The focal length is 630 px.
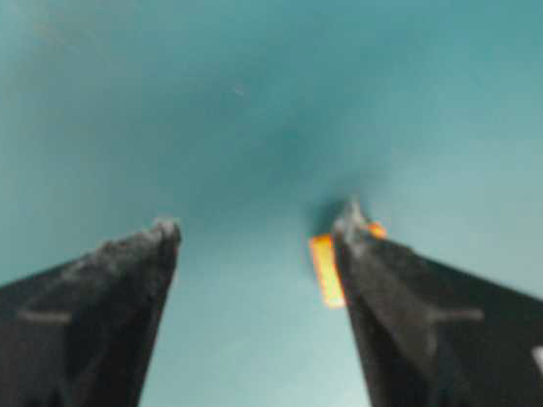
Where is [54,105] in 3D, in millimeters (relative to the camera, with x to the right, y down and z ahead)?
(-89, -40, 261)

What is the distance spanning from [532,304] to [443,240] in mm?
157

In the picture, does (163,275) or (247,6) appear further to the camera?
(247,6)

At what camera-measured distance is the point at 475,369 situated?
78 mm

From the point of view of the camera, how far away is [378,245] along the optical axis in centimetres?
12.7

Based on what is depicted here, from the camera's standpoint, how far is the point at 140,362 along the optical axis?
12.5cm

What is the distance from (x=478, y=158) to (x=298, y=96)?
7.4 centimetres

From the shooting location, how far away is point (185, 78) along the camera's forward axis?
10.13 inches

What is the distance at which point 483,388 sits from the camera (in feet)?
0.255

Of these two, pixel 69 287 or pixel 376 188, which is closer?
pixel 69 287

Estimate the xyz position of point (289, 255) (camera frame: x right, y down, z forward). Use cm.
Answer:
(0.7, 2.1, 25.2)

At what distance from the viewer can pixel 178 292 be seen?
25.5 cm

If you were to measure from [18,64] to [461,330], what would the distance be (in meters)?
0.233

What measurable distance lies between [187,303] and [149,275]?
0.129m

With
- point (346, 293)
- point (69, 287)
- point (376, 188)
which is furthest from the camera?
point (376, 188)

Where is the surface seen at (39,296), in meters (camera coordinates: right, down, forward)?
(-0.036, 0.014, 0.097)

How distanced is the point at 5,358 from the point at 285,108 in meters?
0.188

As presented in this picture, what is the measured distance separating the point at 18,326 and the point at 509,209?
204 millimetres

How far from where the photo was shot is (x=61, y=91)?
26.1 cm

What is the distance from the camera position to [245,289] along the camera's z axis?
253 mm

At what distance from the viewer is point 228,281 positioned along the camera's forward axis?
0.253 m

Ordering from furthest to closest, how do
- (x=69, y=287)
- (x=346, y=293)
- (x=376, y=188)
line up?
(x=376, y=188) → (x=346, y=293) → (x=69, y=287)

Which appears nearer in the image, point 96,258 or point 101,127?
point 96,258
